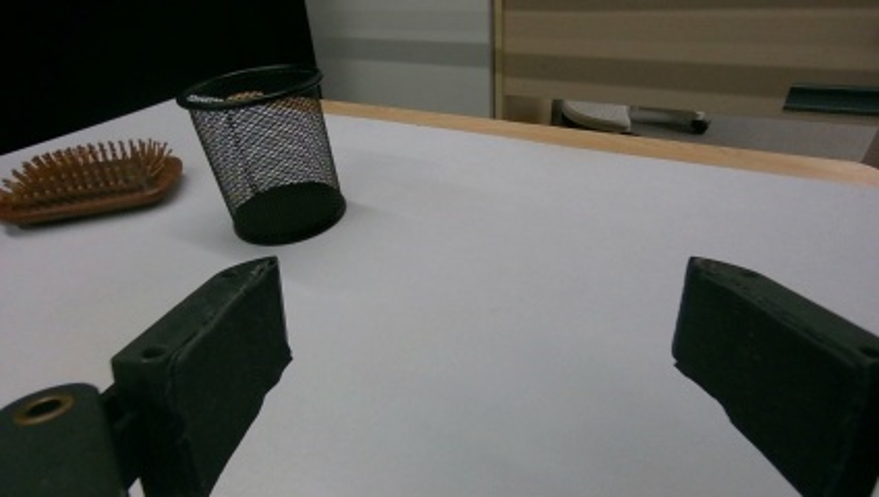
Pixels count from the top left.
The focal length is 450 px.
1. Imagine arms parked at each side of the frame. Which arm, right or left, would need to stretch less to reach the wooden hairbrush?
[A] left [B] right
A
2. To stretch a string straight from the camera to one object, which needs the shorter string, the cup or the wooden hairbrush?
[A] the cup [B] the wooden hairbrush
A
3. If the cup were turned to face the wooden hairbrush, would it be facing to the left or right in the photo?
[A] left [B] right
A
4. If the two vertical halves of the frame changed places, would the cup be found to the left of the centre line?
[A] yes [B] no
B
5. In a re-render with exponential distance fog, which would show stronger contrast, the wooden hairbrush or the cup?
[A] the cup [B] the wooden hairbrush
A
